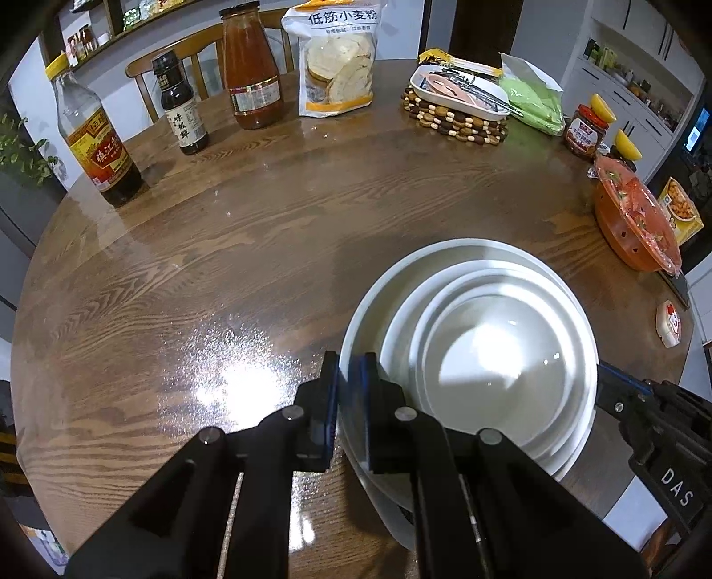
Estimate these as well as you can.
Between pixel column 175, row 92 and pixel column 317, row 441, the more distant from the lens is pixel column 175, row 92.
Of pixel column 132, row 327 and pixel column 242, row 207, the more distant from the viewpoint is pixel column 242, row 207.
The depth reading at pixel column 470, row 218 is 0.23 m.
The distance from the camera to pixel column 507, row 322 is 0.15 m.
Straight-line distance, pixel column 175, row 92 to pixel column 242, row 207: 0.18 m.
